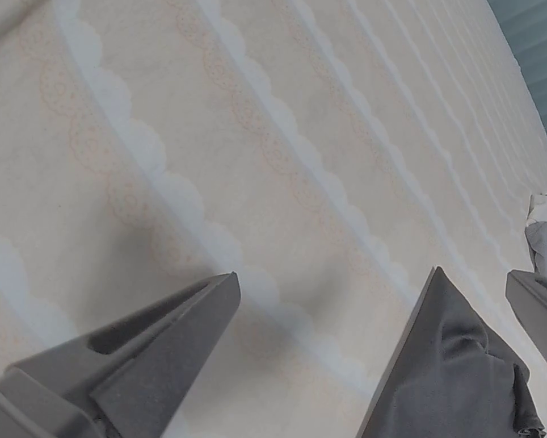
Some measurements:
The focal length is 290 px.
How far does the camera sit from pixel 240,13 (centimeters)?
16
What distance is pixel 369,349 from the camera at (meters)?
0.19
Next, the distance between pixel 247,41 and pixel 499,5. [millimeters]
1504
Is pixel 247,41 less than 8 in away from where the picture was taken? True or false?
true
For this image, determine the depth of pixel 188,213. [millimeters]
144
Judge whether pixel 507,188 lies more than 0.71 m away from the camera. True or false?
false
